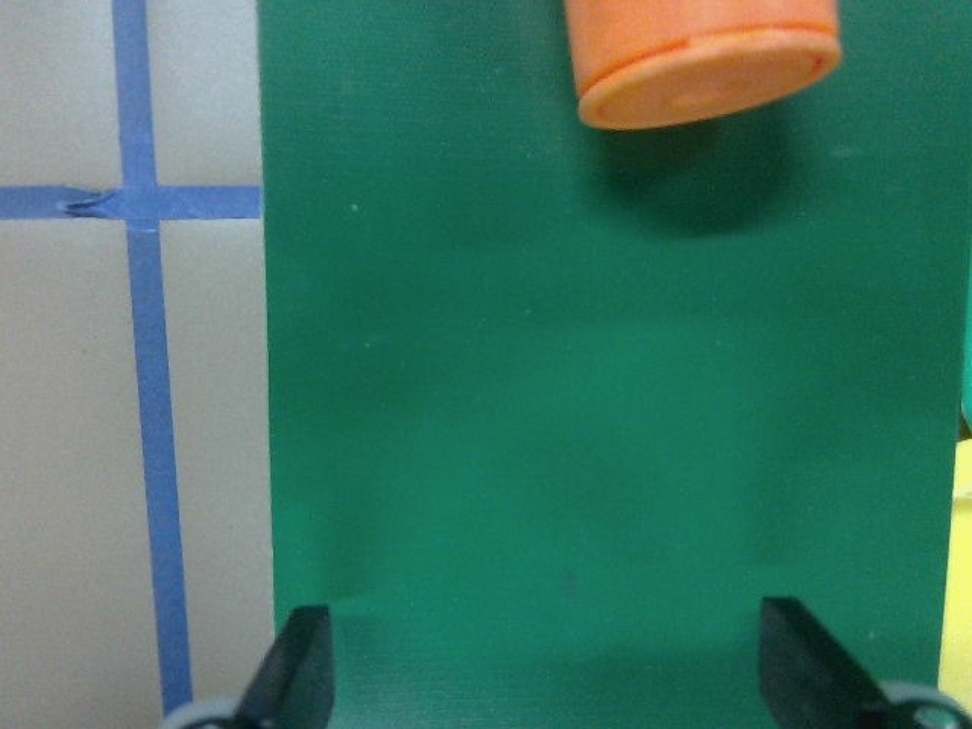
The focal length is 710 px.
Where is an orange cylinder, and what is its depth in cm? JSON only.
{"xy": [656, 61], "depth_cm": 11.7}
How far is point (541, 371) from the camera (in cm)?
15.0
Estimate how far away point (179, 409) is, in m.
0.22
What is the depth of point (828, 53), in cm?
11.7
